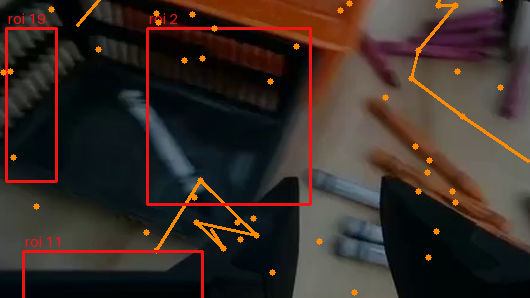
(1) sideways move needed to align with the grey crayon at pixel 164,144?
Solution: left: 0.084 metres
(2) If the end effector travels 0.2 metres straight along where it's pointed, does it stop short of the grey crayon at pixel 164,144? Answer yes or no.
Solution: no
